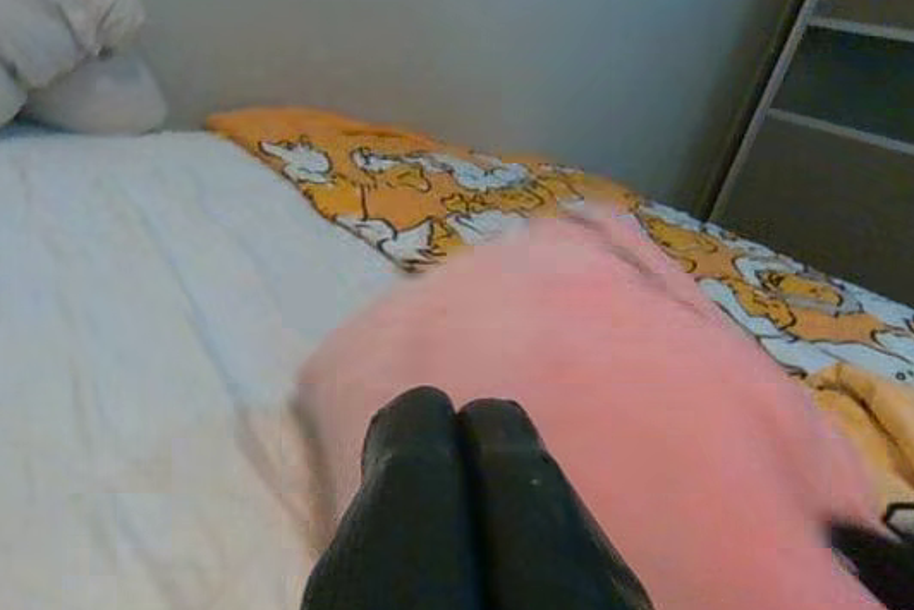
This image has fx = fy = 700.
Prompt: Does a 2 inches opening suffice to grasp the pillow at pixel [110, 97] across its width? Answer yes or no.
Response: no

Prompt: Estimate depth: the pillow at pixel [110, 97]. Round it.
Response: Its depth is about 38 inches.

